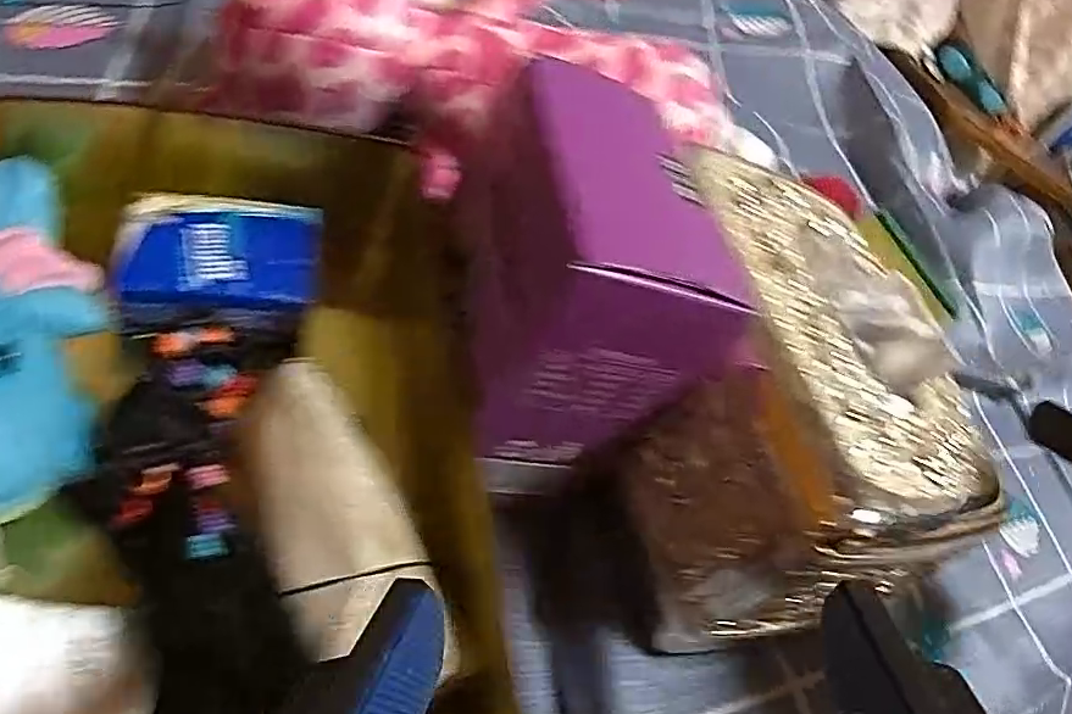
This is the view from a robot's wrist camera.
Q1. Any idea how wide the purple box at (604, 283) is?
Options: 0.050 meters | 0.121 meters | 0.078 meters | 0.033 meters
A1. 0.078 meters

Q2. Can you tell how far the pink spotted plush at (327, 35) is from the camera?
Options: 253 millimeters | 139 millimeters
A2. 253 millimeters

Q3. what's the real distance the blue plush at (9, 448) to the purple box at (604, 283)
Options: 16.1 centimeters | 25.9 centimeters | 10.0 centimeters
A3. 16.1 centimeters

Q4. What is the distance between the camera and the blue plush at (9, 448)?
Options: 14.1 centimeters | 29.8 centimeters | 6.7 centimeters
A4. 14.1 centimeters

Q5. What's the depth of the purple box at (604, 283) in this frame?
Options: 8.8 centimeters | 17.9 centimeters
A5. 17.9 centimeters

